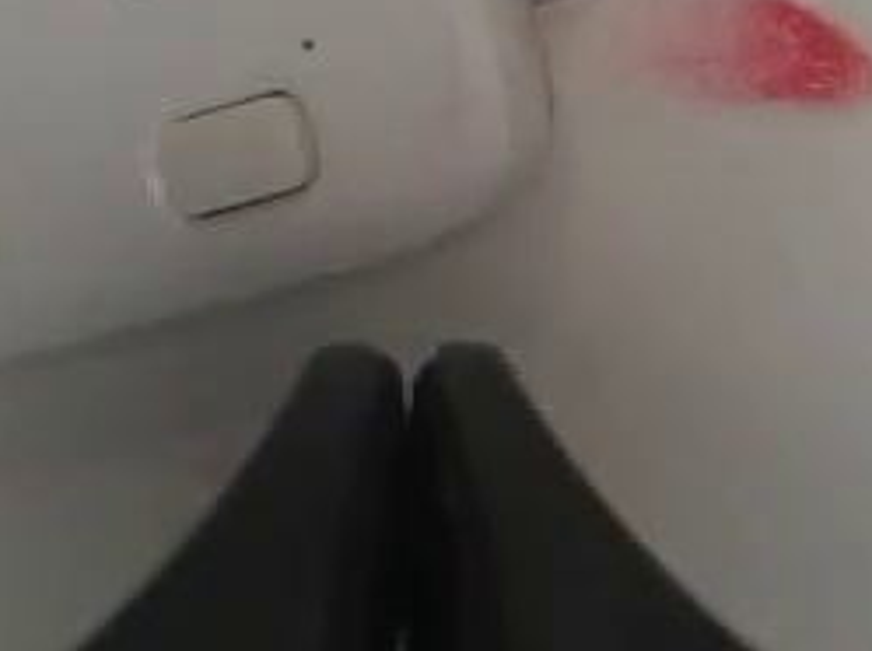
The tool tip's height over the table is 9.1 cm.
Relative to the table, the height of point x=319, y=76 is 2.6 cm.
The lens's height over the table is 20.6 cm.
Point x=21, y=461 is 0.0 cm above the table.
